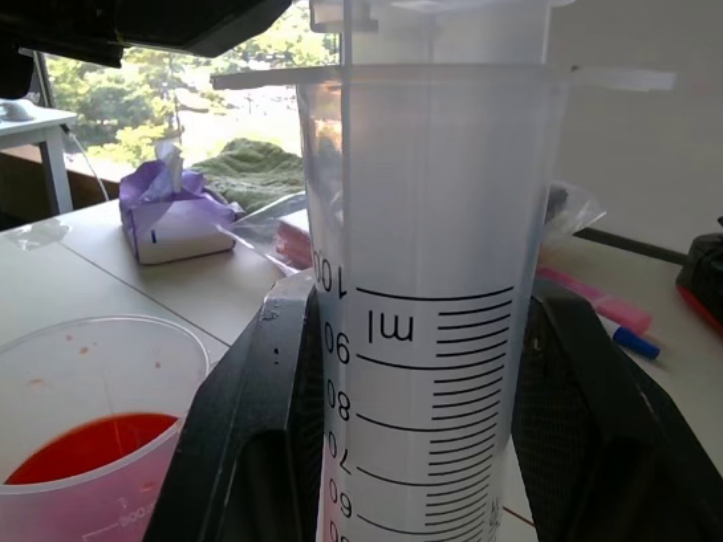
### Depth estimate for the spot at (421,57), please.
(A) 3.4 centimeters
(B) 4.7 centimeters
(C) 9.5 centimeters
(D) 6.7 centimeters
(D) 6.7 centimeters

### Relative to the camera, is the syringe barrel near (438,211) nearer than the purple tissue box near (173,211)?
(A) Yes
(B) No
(A) Yes

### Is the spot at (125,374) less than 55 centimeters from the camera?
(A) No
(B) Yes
(B) Yes

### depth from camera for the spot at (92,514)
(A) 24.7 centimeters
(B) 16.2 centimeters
(B) 16.2 centimeters

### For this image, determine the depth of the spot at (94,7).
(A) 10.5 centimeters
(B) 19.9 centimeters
(A) 10.5 centimeters

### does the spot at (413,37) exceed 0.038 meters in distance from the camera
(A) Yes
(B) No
(A) Yes

